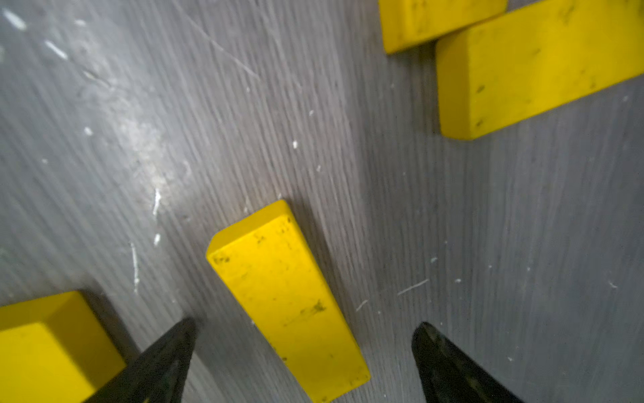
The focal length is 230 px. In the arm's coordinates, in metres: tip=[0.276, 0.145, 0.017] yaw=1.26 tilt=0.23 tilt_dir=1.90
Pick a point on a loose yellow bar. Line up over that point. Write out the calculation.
Loose yellow bar: at (289, 300)
Where the gripper would land: (315, 331)
Gap right in the picture ≈ -0.011 m
Gap up in the picture ≈ 0.025 m
Picture right, in the arm's axes = (cos(yaw), sin(yaw)) = (cos(1.26), sin(1.26)) = (0.306, 0.952)
Picture up, in the arm's axes = (-sin(yaw), cos(yaw)) = (-0.952, 0.306)
Move = gap right × picture right + gap up × picture up = -0.011 × (0.306, 0.952) + 0.025 × (-0.952, 0.306) = (-0.027, -0.003) m
Goal = tip + move = (0.276, 0.145) + (-0.027, -0.003) = (0.249, 0.142) m
Length of the move = √((-0.027)² + (-0.003)²) = 0.027 m
Lined up before the move (within 0.02 m)? 0.027 ≥ 0.02, so no
